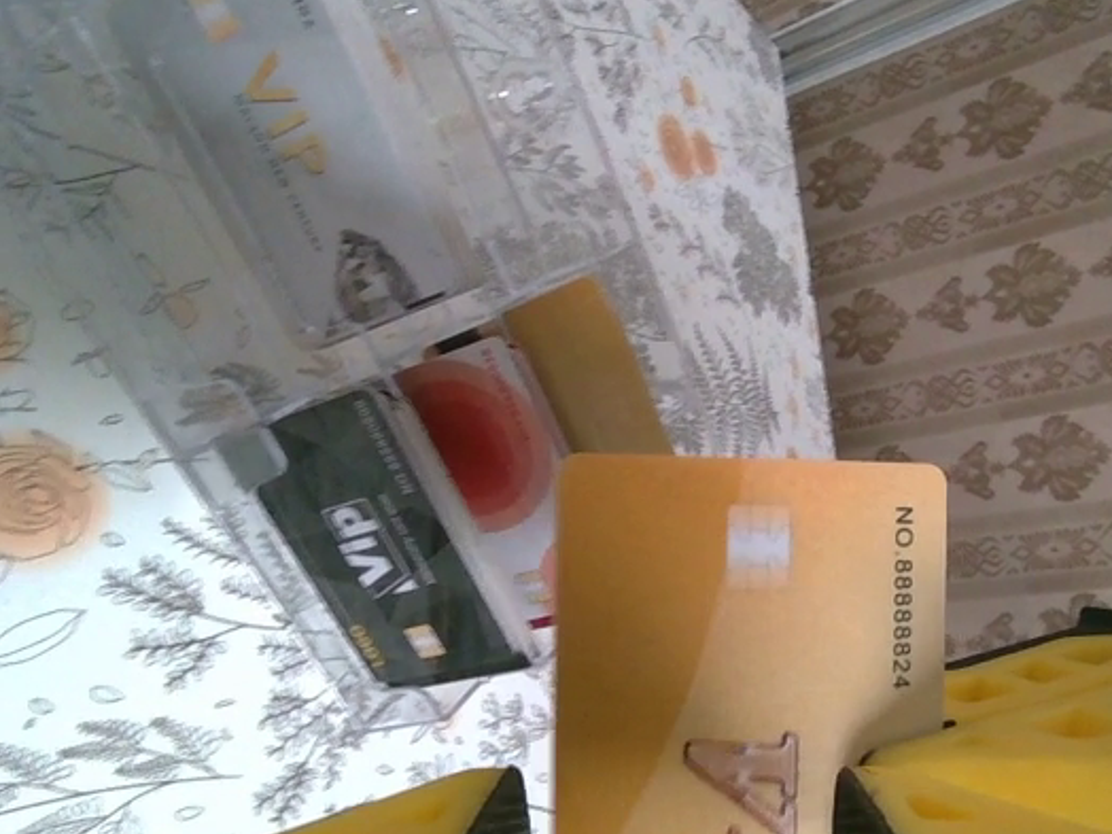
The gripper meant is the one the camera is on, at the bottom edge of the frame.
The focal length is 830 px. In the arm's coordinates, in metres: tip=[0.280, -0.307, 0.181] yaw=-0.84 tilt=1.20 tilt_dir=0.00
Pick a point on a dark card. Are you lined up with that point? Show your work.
Dark card: at (372, 565)
Where the gripper would land if it went straight down: (601, 804)
Offset right in the image: about 0.063 m (as if seen from straight overhead; perspective puts the point's pixel left of the landing spot)
Offset up in the image: about 0.060 m
Image right, in the arm's axes = (cos(yaw), sin(yaw)) = (cos(-0.84), sin(-0.84)) = (0.667, -0.745)
Image up, in the arm's axes = (-sin(yaw), cos(yaw)) = (0.745, 0.667)
Move = offset right * image right + offset up * image up = 0.063 * (0.667, -0.745) + 0.060 * (0.745, 0.667) = (0.087, -0.007) m
Goal = tip + move = (0.280, -0.307) + (0.087, -0.007) = (0.367, -0.314) m
Distance to move = sqrt(0.087^2 + (-0.007)^2) = 0.087 m
Lined up (within 0.02 m)? 0.087 >= 0.02, so no
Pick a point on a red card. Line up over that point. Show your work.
Red card: at (478, 427)
Where the gripper would land if it went straight down: (601, 804)
Offset right in the image: about 0.069 m (as if seen from straight overhead; perspective puts the point's pixel left of the landing spot)
Offset up in the image: about 0.097 m
Image right, in the arm's axes = (cos(yaw), sin(yaw)) = (cos(-0.84), sin(-0.84)) = (0.667, -0.745)
Image up, in the arm's axes = (-sin(yaw), cos(yaw)) = (0.745, 0.667)
Move = offset right * image right + offset up * image up = 0.069 * (0.667, -0.745) + 0.097 * (0.745, 0.667) = (0.118, 0.013) m
Goal = tip + move = (0.280, -0.307) + (0.118, 0.013) = (0.398, -0.294) m
Distance to move = sqrt(0.118^2 + 0.013^2) = 0.119 m
Lined up to begin with (within 0.02 m)? 0.119 >= 0.02, so no
